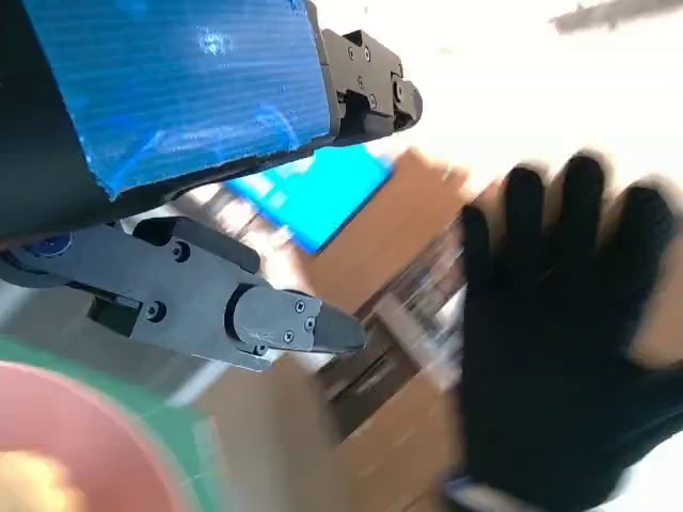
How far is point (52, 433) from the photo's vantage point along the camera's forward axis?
0.254 metres

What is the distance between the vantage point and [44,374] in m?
0.243

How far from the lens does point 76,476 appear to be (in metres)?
0.261

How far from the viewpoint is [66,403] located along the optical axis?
253 millimetres

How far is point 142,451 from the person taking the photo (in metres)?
0.264

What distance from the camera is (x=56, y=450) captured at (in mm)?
257
